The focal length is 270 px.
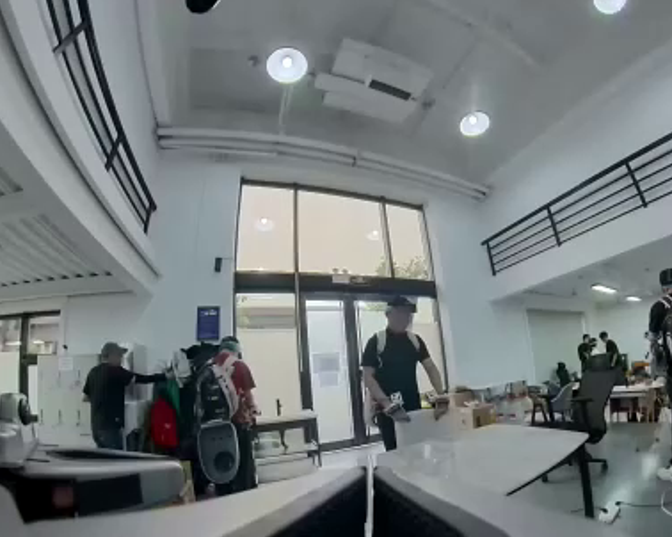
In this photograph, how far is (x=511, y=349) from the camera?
4.612 m

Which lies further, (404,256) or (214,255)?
(404,256)

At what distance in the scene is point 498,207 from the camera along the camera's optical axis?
5173 mm

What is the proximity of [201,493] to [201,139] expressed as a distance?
4.821 metres

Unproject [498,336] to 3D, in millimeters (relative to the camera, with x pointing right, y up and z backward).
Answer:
(3221, -1240, -4621)

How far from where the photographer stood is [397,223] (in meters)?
5.352

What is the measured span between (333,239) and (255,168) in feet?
5.865

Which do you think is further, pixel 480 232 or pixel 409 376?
pixel 480 232

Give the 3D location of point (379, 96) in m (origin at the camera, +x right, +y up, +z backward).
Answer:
(0.606, 2.714, -4.046)

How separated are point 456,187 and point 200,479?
6.418 meters

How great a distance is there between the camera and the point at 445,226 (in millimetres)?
5256

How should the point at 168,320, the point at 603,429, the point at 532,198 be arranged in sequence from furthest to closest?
the point at 532,198
the point at 168,320
the point at 603,429

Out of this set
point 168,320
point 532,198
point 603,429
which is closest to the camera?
point 603,429

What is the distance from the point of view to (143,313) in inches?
126.98

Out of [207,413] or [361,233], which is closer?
[207,413]

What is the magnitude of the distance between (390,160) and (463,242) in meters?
2.152

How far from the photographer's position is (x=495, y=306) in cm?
485.4

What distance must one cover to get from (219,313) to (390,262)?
2.981 meters

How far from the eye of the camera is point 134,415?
2.311m

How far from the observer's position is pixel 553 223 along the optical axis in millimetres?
3825

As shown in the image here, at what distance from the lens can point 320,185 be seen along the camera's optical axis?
5.107 m

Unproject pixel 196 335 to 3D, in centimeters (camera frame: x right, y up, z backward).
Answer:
(-185.2, -79.8, -331.2)

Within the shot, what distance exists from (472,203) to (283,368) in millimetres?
5273
